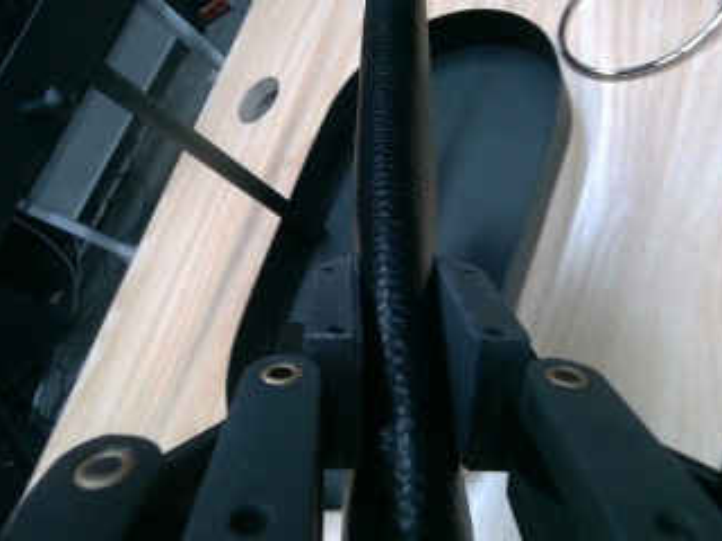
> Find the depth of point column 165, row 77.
About 5.3 ft.
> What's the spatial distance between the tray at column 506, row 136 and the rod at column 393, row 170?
About 0.6 ft.
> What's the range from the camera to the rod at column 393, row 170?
About 0.4 ft.
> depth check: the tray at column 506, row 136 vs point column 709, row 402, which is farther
The tray at column 506, row 136.
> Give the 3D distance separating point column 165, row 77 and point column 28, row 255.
About 2.4 ft.
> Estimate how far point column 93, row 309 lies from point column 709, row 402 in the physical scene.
About 5.3 ft.
